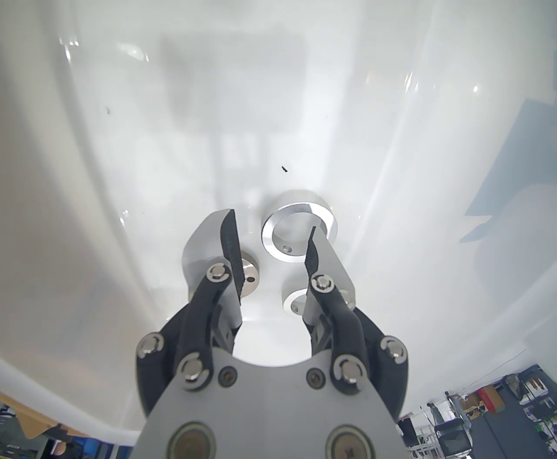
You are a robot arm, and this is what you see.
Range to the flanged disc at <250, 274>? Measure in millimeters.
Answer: 166
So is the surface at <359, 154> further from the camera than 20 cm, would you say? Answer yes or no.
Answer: No.
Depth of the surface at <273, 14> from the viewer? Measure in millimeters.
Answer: 86
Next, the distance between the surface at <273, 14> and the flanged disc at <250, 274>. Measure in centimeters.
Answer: 15.3
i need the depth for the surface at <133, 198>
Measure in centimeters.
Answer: 13.3
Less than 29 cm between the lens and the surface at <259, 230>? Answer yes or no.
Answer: Yes.
